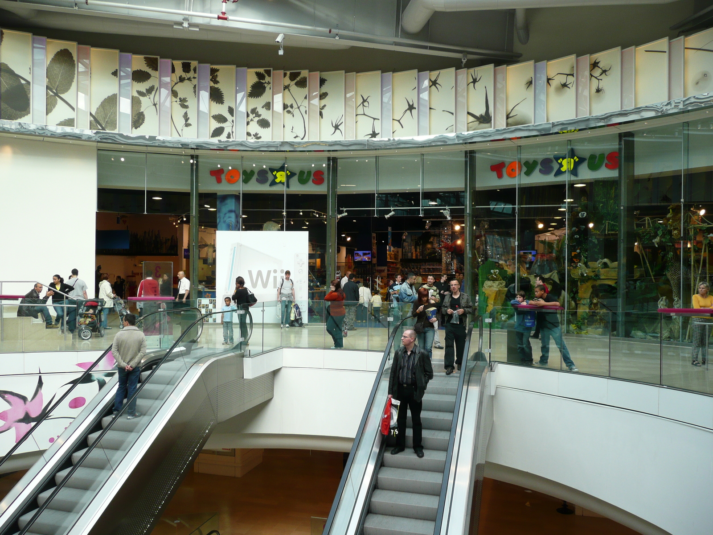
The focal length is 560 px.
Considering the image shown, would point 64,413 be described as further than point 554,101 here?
No

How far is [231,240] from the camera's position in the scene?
16.1 m

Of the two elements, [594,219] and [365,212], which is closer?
[594,219]

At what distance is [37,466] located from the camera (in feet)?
24.7

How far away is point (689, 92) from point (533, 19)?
15.5ft

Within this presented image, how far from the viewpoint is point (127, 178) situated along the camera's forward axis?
657 inches

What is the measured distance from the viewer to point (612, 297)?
45.8ft

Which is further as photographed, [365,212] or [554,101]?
[365,212]

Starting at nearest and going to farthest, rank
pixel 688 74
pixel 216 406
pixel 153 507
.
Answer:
pixel 153 507, pixel 216 406, pixel 688 74

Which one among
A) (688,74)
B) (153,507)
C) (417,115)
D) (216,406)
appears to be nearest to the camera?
(153,507)

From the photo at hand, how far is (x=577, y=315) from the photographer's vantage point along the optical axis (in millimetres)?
9773

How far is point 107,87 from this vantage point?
1582 centimetres

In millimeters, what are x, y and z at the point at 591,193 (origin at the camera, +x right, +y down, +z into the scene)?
(6056, -1904, 14336)

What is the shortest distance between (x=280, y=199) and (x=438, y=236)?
505cm

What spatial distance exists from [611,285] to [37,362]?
13.1 meters

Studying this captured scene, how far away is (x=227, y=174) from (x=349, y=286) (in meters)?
6.19

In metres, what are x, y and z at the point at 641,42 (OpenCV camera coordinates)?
(7.32, -5.79, 14.27)

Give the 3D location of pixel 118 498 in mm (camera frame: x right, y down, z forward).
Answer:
(-3031, 2940, 7066)

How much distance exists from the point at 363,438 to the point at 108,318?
6.58m

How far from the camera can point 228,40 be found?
1507cm

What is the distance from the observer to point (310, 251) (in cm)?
1678

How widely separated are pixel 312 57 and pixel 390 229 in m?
5.79

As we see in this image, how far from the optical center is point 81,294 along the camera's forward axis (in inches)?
543
